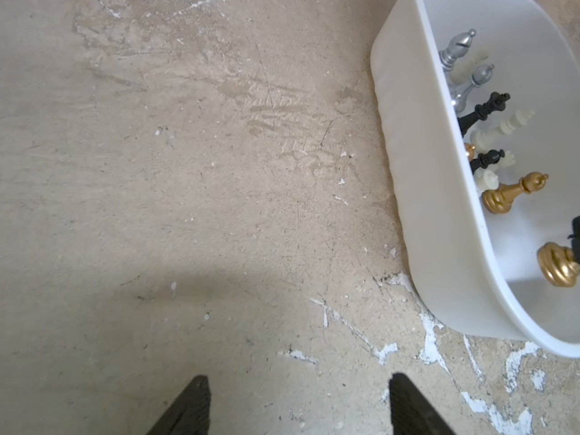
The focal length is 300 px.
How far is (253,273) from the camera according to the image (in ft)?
0.519

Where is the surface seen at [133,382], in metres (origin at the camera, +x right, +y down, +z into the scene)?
(-0.064, 0.064, 0.128)

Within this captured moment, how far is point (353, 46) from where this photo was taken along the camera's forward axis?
0.243m

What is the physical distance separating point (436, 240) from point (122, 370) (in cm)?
15.8

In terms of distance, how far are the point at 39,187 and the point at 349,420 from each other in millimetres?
177

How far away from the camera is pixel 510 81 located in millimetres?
267

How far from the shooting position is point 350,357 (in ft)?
0.531

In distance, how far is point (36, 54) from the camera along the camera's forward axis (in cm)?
15.6

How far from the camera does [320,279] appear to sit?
17.0 cm

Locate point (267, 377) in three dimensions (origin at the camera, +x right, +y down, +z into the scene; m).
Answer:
(-0.010, 0.072, 0.145)

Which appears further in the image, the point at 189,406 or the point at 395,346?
the point at 395,346

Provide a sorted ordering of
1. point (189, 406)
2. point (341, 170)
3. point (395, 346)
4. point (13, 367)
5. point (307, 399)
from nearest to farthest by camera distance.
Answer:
point (189, 406), point (13, 367), point (307, 399), point (395, 346), point (341, 170)

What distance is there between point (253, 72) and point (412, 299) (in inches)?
6.70

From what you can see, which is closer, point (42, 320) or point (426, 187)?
point (42, 320)

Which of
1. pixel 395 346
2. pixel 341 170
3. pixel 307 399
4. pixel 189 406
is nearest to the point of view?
pixel 189 406

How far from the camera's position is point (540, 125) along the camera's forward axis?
24.5cm

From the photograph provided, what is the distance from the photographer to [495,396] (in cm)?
18.6

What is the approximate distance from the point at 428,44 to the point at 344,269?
12.5 centimetres

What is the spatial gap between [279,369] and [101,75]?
0.168 m

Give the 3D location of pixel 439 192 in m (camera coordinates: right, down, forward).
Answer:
(0.079, -0.012, 0.155)

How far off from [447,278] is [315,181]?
0.296ft

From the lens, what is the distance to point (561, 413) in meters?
0.200
